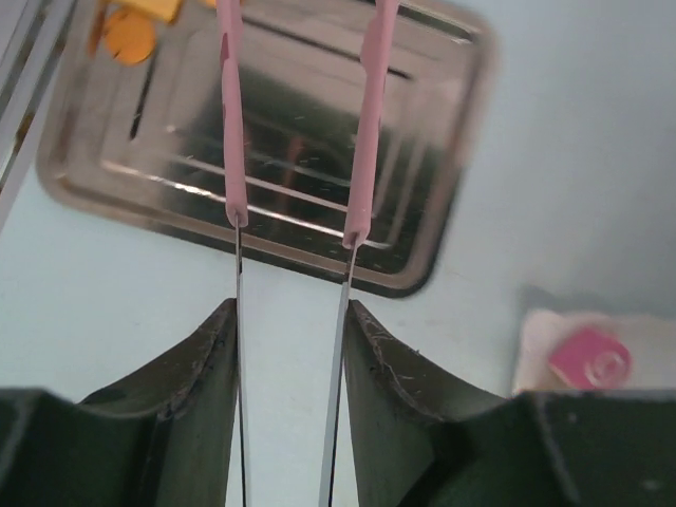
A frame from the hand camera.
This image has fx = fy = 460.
Is the point at [635, 210] nearer than 350 millimeters to the camera or not? Answer in JSON.
Answer:
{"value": false}
Compute the depth of the point at [642, 345] in camera coordinates. Report lengths in millimetres. A rough figure will do. Answer in JSON.
Answer:
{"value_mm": 473}
How much depth separates the point at [190, 428] from the point at [307, 295] in millimetres? A rough figure will do. Answer in JSON.
Answer:
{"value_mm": 335}
Which lies at a shorter distance from the camera: the point at [618, 195] or the point at [192, 455]? Answer in JSON.
Answer:
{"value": "point at [192, 455]"}
What is the depth value of the point at [640, 353] in millimetres? A rough figure will do. Answer in JSON.
Answer:
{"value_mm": 473}
dist the point at [618, 195] to the point at [642, 345] in millimetres? A rough figure will do. Answer in JSON.
Answer:
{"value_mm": 152}
If you stretched a string from the point at [640, 353] straight to the point at [635, 210], how long would it be in millimetres? A rough figure will do. Answer in JSON.
Answer:
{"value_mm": 142}
